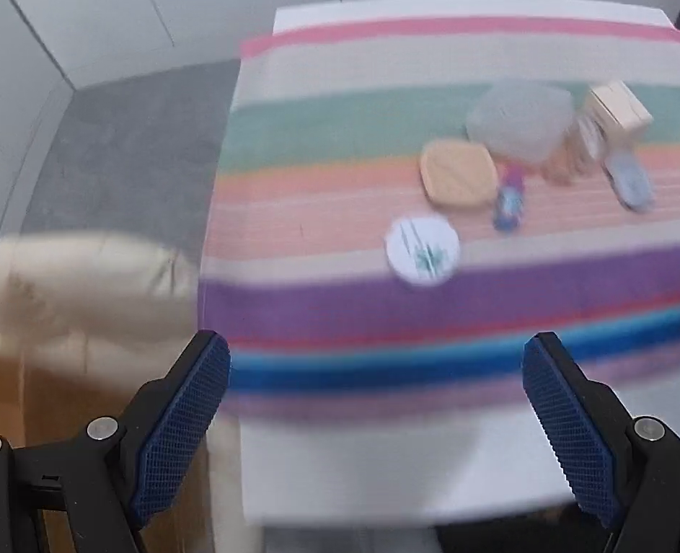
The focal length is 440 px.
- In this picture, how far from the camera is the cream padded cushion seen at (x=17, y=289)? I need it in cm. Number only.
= 31.4
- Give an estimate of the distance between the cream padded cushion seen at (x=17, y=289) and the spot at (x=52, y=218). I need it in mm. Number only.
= 838
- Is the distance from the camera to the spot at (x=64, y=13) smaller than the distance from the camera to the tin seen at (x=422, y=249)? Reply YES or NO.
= NO.
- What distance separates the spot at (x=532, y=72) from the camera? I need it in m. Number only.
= 0.393
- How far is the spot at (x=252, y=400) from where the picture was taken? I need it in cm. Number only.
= 31.8
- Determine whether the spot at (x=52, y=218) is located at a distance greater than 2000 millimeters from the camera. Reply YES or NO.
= NO.
